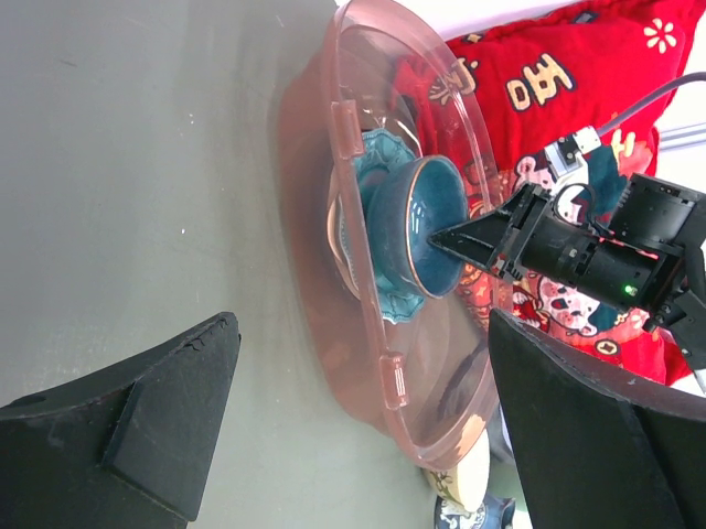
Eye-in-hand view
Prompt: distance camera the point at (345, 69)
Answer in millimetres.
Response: approximately 445 millimetres

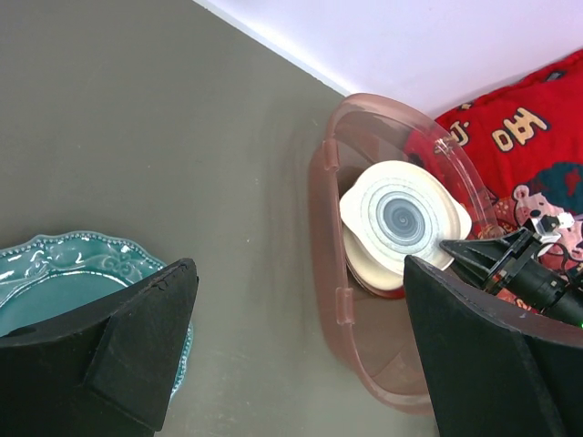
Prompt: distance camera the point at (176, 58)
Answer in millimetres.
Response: approximately 474 millimetres

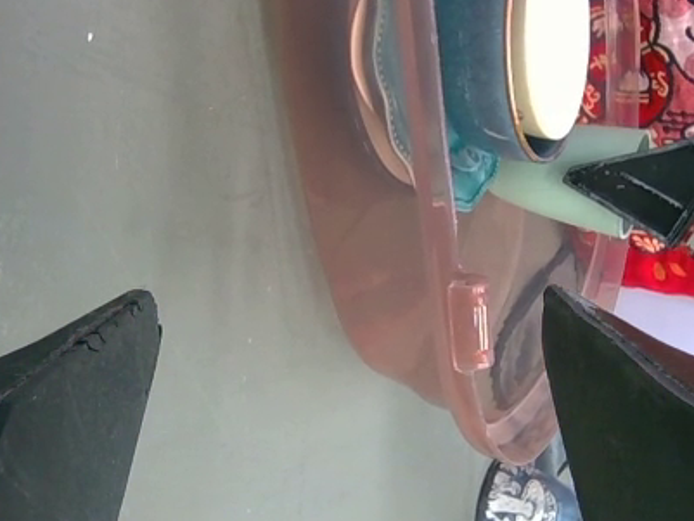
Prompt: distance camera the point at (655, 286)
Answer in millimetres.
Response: approximately 760 millimetres

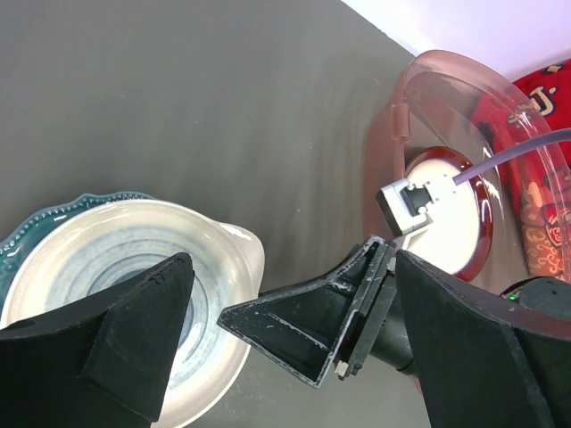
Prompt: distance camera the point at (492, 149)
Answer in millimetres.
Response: approximately 590 millimetres

